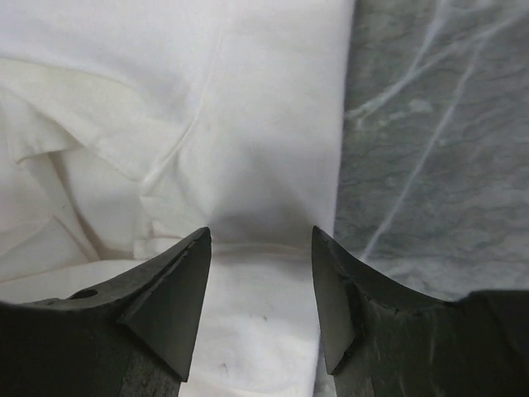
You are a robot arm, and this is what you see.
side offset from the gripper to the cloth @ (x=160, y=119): Left 3.9 centimeters.
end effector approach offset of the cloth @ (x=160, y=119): 2.5 centimeters.
